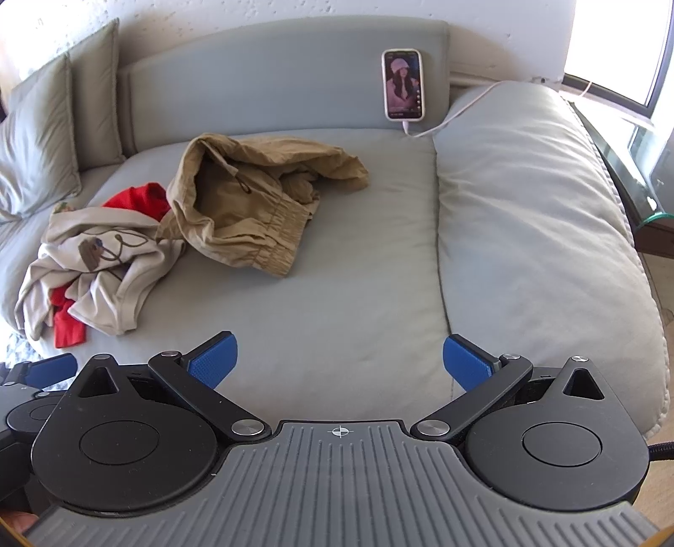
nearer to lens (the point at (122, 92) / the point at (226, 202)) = point at (226, 202)
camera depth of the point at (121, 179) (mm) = 649
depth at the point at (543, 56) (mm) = 570
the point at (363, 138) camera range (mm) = 623
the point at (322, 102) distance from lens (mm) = 651
